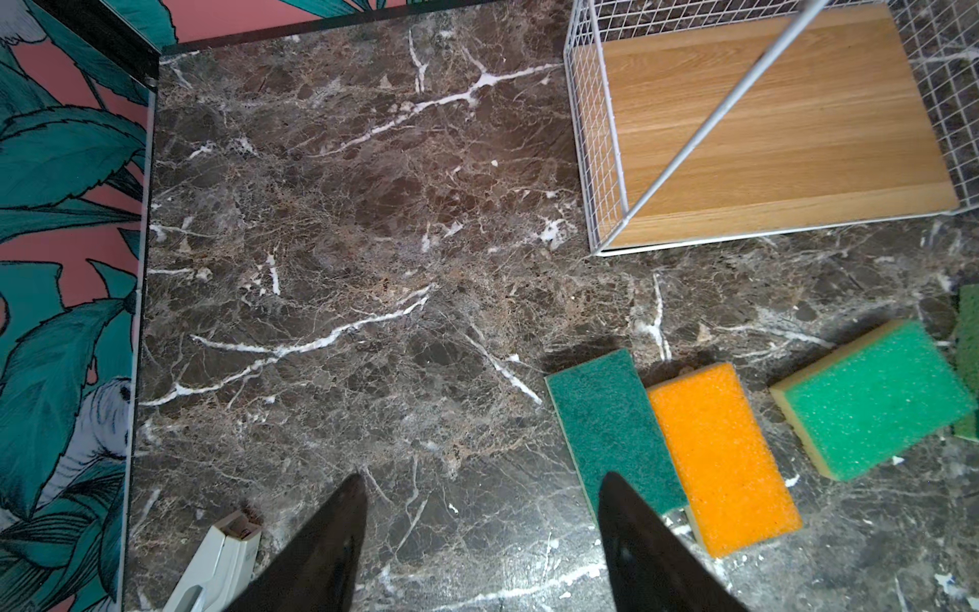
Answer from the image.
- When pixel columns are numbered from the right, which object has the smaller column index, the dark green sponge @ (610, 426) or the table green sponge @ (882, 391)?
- the table green sponge
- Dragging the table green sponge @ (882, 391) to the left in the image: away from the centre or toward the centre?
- toward the centre
